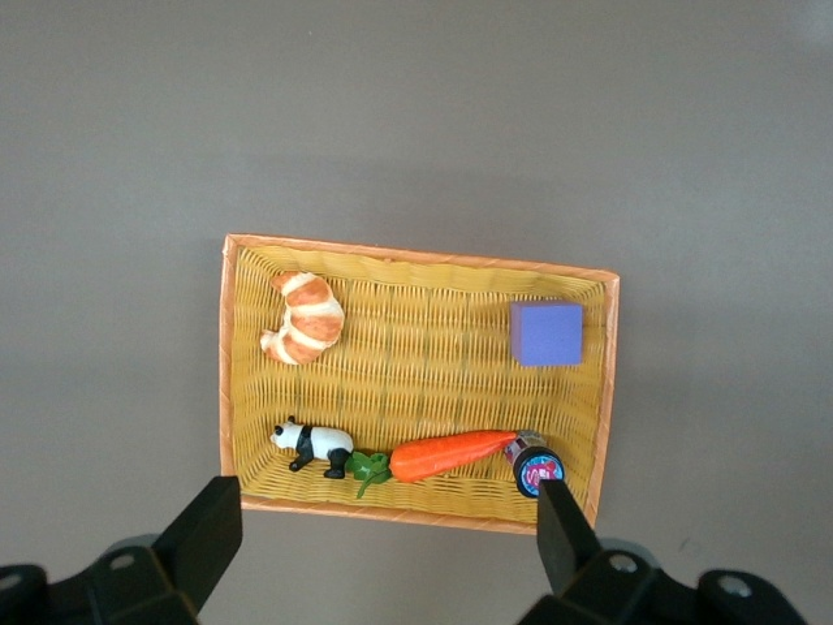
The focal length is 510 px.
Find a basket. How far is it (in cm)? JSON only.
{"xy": [421, 365], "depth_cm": 56.8}
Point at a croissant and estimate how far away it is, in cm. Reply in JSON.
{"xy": [314, 315], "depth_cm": 51.1}
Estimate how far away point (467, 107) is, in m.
0.541
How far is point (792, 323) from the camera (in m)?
0.572
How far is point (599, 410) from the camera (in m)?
0.512
